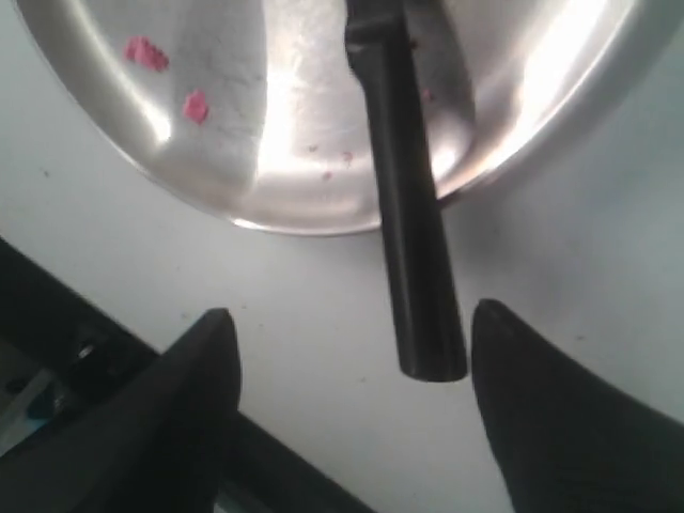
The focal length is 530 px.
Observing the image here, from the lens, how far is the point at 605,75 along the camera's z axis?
0.496 ft

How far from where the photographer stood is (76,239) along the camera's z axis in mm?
320

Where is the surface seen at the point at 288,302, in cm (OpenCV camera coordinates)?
(-2.5, 3.4, 24.8)

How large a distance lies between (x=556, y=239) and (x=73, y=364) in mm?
336

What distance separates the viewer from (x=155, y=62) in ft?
0.78

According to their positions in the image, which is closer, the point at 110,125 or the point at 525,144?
the point at 525,144

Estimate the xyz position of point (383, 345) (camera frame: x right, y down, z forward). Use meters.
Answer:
(0.019, 0.049, 0.229)

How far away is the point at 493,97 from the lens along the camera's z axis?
17.2 cm

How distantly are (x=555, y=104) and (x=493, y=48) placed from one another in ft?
0.09

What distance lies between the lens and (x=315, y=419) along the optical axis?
0.27 metres

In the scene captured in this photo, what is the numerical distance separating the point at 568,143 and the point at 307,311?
0.438ft

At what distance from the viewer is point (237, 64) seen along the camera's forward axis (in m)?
0.22

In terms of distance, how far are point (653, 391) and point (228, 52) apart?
0.664 feet

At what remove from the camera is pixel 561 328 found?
188 millimetres

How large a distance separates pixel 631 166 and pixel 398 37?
79 mm

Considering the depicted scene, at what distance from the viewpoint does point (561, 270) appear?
18.2 centimetres

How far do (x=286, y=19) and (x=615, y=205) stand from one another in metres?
0.13

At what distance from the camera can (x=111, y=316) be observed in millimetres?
326

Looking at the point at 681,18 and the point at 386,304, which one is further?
the point at 386,304

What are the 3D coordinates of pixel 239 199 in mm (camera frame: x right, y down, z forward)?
(-43, -14, 224)
